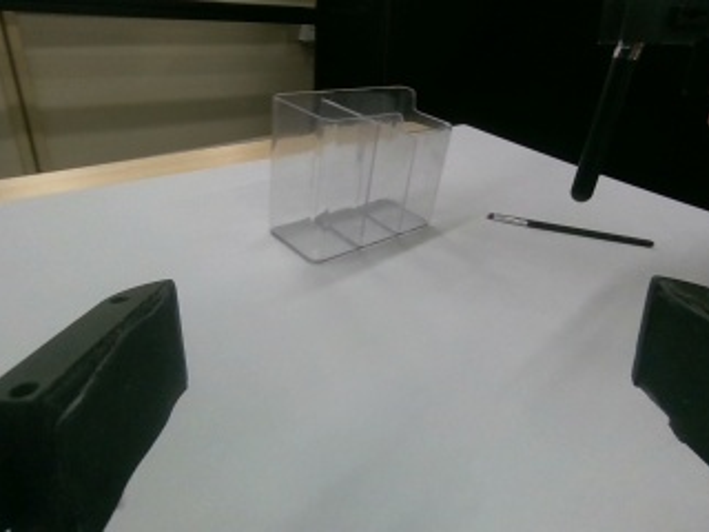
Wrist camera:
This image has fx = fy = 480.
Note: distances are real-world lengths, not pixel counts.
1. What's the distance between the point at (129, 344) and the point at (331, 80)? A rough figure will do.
1448 mm
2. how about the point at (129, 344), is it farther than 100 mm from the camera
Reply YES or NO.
NO
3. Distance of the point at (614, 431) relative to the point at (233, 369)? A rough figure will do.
194 mm
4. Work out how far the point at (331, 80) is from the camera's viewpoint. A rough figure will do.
1410 mm
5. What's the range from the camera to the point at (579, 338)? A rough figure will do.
300 mm
